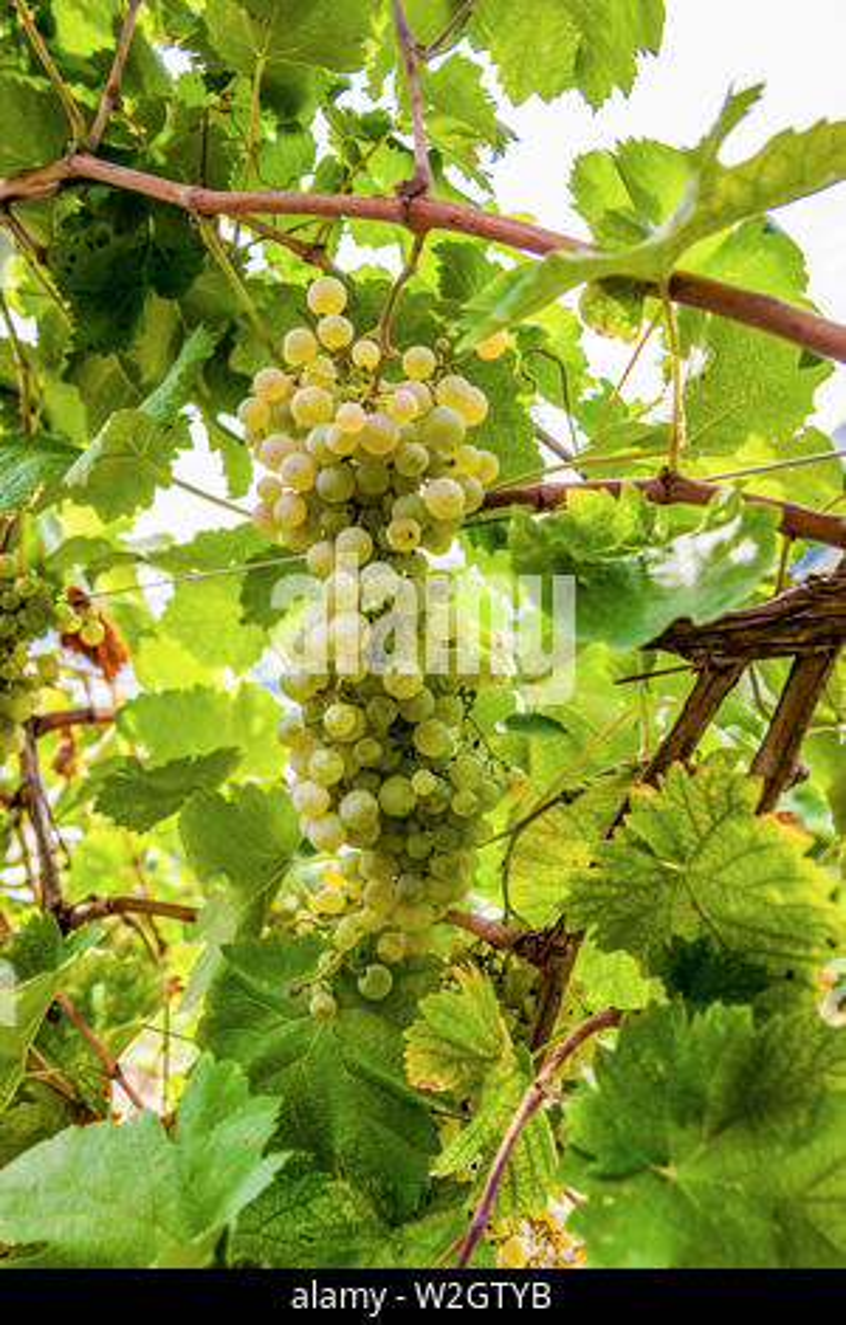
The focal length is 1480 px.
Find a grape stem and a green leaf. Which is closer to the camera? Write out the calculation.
Grape stem: pixel (523, 1120), depth ≈ 43.4 cm
Green leaf: pixel (328, 1067), depth ≈ 54.6 cm
Depths: 43.4 < 54.6
Answer: grape stem
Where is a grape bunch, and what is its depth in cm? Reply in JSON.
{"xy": [376, 593], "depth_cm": 50.0}
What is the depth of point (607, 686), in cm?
64.6
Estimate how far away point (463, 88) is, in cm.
68.6
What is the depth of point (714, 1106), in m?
0.406
